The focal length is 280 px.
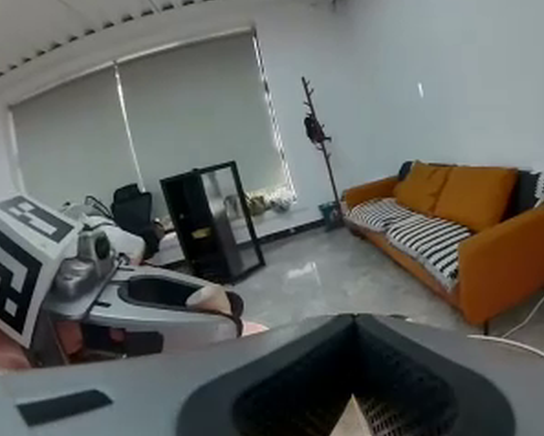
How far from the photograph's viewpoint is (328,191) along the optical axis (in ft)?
10.956

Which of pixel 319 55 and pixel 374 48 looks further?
pixel 319 55

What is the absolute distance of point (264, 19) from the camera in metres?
2.894

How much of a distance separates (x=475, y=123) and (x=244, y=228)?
2.209 metres

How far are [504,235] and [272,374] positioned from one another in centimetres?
120.3

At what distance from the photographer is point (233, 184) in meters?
2.633

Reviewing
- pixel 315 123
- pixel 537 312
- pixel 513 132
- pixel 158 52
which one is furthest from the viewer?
pixel 158 52

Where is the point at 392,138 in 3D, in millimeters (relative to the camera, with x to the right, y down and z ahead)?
(1158, -783, 2440)

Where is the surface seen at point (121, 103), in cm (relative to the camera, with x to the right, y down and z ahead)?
(-189.9, -131.6, 322.8)

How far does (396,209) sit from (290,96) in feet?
6.447

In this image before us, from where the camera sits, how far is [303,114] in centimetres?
315.7

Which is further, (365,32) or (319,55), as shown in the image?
(319,55)

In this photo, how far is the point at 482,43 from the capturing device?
40.61 inches

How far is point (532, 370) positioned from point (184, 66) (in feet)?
12.392

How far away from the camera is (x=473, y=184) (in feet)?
4.204

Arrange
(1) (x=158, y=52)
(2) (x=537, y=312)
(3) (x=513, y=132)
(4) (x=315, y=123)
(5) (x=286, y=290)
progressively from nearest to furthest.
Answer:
(2) (x=537, y=312)
(3) (x=513, y=132)
(5) (x=286, y=290)
(4) (x=315, y=123)
(1) (x=158, y=52)

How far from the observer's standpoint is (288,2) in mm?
2818

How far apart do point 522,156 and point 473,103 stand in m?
0.471

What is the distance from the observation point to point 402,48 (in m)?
1.811

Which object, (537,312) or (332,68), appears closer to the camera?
(537,312)

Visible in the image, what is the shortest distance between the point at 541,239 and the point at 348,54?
2908 millimetres

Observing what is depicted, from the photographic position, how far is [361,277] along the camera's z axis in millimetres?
1994

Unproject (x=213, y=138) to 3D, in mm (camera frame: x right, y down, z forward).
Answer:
(-726, -934, 3335)
